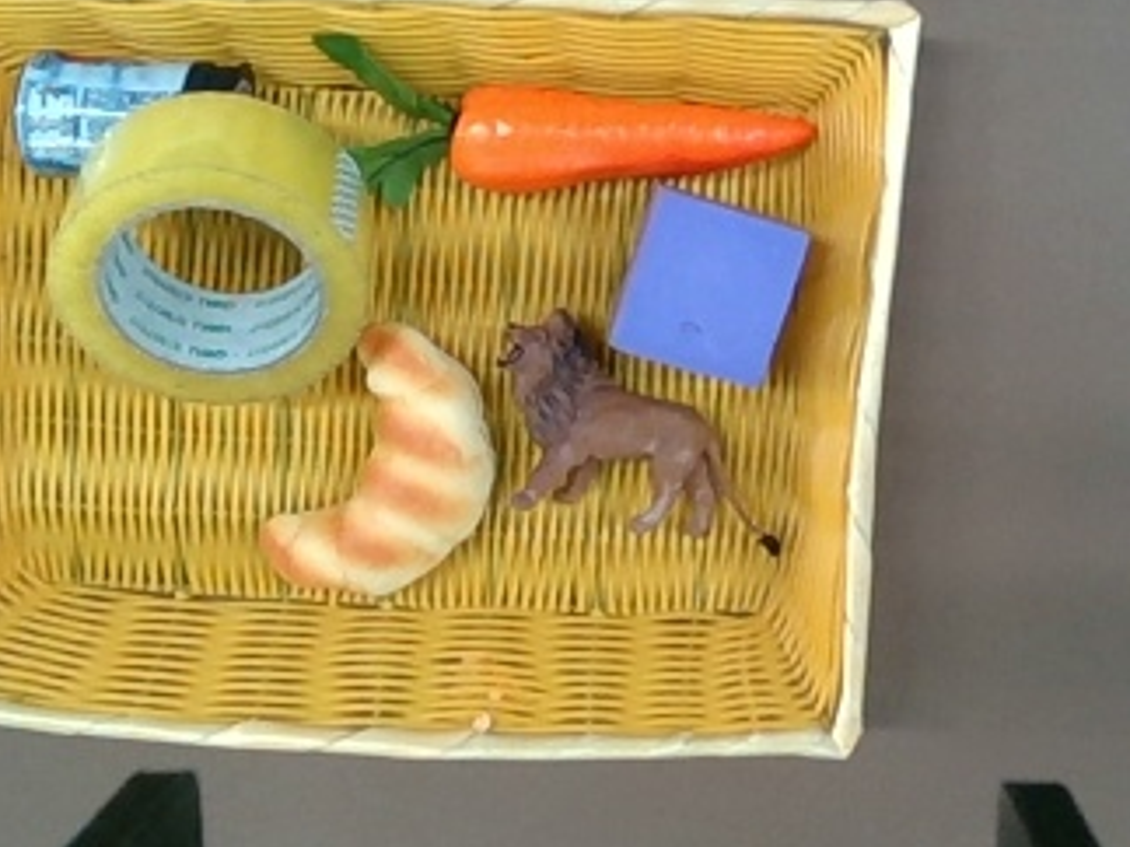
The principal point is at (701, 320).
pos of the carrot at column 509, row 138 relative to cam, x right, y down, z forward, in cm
(-7.4, -7.0, 52.1)
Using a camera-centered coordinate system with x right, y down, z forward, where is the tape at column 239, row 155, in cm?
(-16.1, -5.7, 46.9)
